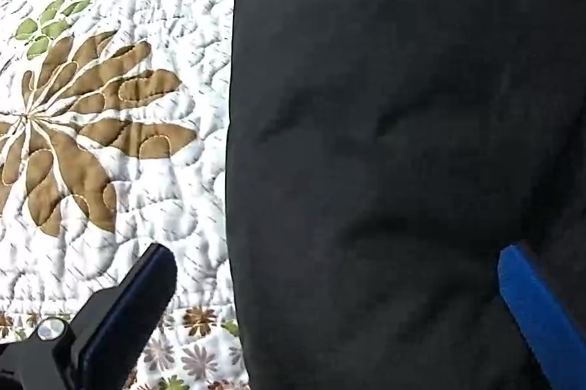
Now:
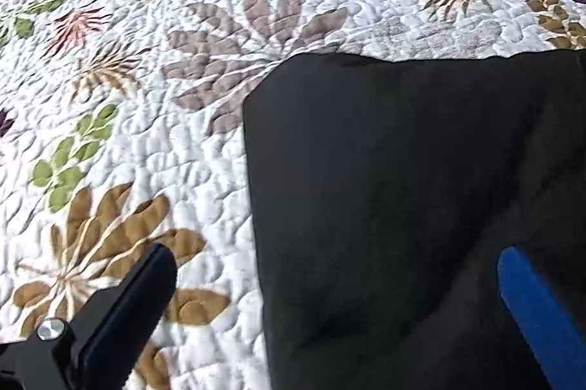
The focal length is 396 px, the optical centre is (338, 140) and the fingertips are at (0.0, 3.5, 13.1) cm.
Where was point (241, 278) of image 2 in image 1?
[212, 115]
